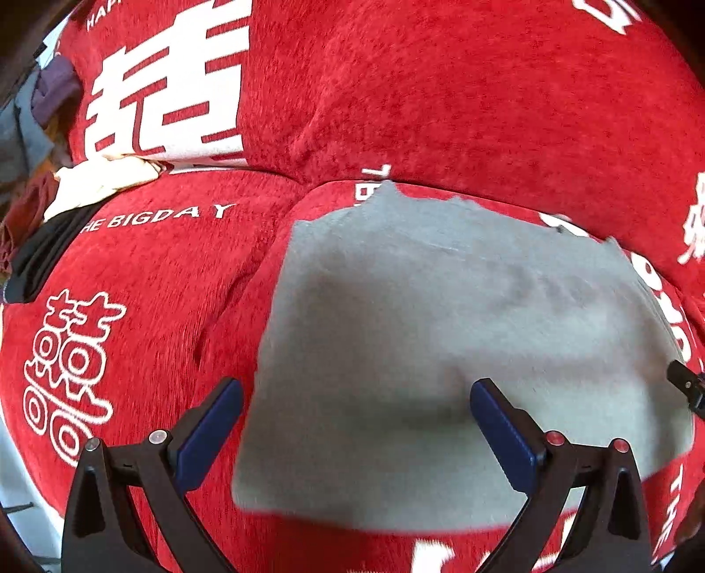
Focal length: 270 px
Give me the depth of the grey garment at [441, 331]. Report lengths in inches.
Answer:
6.2 inches.
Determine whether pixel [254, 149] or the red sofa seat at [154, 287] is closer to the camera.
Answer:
The red sofa seat at [154, 287].
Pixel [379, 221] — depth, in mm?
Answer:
234 millimetres.
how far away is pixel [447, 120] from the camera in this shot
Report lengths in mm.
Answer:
210 millimetres.
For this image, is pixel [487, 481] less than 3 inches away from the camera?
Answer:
No.
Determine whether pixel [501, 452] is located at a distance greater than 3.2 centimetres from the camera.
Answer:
Yes.
